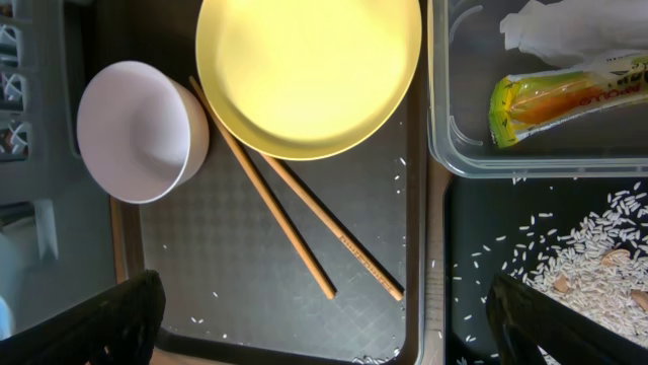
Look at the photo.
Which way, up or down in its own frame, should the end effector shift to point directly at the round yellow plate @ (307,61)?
up
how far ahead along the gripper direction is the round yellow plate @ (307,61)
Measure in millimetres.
218
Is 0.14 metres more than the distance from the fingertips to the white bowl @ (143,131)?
no
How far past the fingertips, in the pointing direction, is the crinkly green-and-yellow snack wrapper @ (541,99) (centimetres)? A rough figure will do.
15
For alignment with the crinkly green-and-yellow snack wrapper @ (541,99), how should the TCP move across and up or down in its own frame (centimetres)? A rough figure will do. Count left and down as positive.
(-15, -3)
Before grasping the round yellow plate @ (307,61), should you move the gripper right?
no
